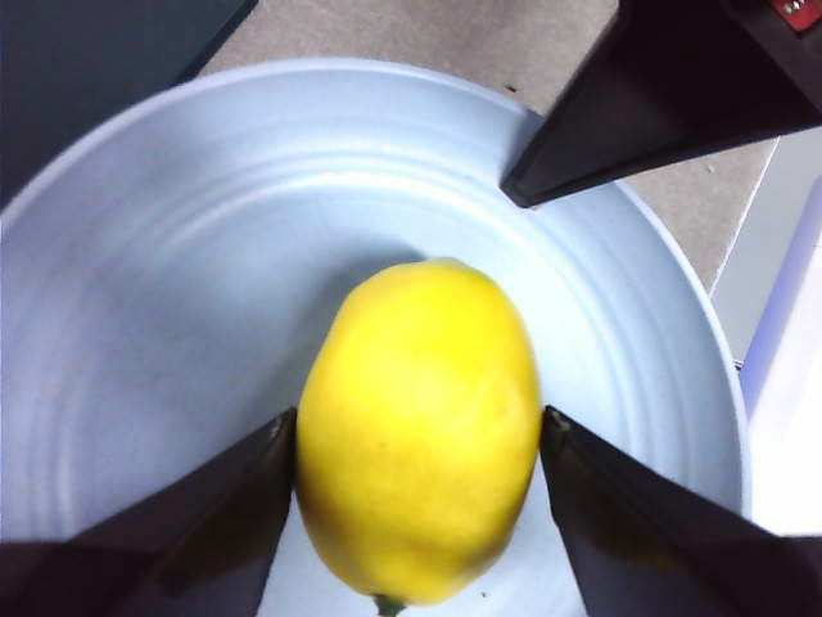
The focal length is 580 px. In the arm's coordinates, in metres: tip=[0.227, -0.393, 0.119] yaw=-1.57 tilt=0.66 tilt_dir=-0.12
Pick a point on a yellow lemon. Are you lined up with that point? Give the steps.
Yellow lemon: at (418, 426)
Going straight down, the gripper lands at: (420, 427)
Error right in the image ≈ -0.003 m
Error up in the image ≈ -0.003 m
Image right, in the arm's axes = (cos(yaw), sin(yaw)) = (cos(-1.57), sin(-1.57)) = (0.001, -1.000)
Image up, in the arm's axes = (-sin(yaw), cos(yaw)) = (1.000, 0.001)
Move = error right * image right + error up * image up = -0.003 * (0.001, -1.000) + (-0.003) * (1.000, 0.001) = (-0.003, 0.003) m
Target = tip + move = (0.227, -0.393) + (-0.003, 0.003) = (0.224, -0.390) m
Distance to move = sqrt((-0.003)^2 + 0.003^2) = 0.004 m
Lined up (within 0.02 m)? 0.004 < 0.02, so yes
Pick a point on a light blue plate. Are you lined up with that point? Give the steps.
Light blue plate: at (168, 257)
Going straight down, the gripper lands at: (420, 427)
Error right in the image ≈ -0.073 m
Error up in the image ≈ 0.055 m
Image right, in the arm's axes = (cos(yaw), sin(yaw)) = (cos(-1.57), sin(-1.57)) = (0.001, -1.000)
Image up, in the arm's axes = (-sin(yaw), cos(yaw)) = (1.000, 0.001)
Move = error right * image right + error up * image up = -0.073 * (0.001, -1.000) + 0.055 * (1.000, 0.001) = (0.055, 0.073) m
Target = tip + move = (0.227, -0.393) + (0.055, 0.073) = (0.282, -0.320) m
Distance to move = sqrt(0.055^2 + 0.073^2) = 0.091 m
Lined up (within 0.02 m)? 0.091 >= 0.02, so no
